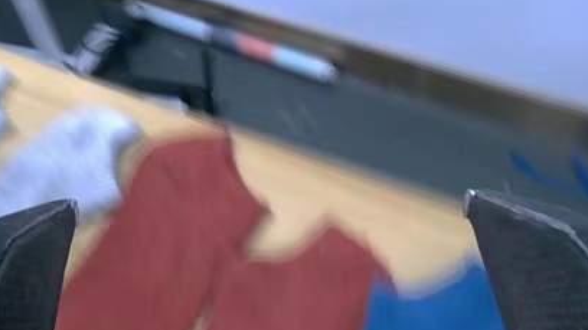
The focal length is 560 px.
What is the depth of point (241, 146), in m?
0.365
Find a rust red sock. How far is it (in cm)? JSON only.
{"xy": [133, 300], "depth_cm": 29.4}
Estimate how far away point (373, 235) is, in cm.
31.3
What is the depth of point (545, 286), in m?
0.079
